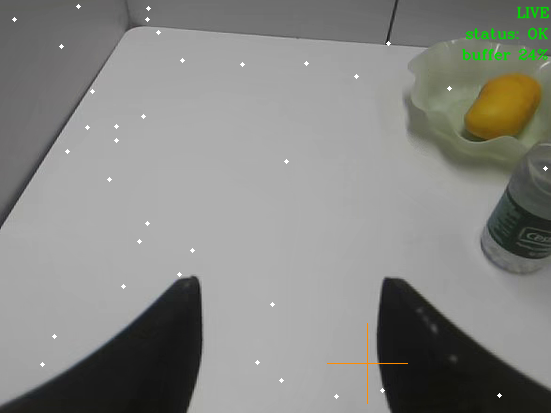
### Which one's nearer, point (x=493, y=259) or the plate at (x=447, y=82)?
Point (x=493, y=259) is the nearer one.

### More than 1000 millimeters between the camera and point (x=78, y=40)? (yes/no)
No.

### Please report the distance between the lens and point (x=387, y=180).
500 millimeters from the camera.

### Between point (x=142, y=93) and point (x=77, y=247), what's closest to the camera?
It looks like point (x=77, y=247) is nearer.

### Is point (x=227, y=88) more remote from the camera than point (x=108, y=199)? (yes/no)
Yes.

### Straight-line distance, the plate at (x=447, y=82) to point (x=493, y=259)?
Close to 275 millimeters.

